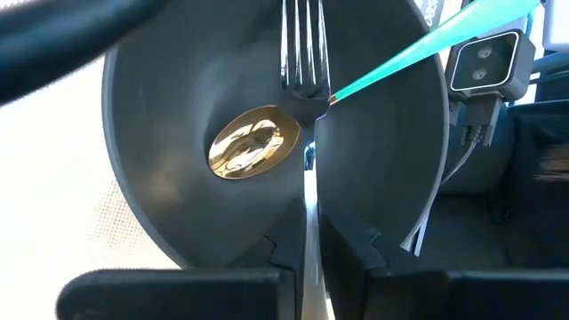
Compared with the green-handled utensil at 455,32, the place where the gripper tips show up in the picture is lower.
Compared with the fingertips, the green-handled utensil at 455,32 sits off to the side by 7.5 cm to the right.
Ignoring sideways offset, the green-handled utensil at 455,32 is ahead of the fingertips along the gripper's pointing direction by 6.2 cm.
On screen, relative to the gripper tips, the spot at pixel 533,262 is lower.
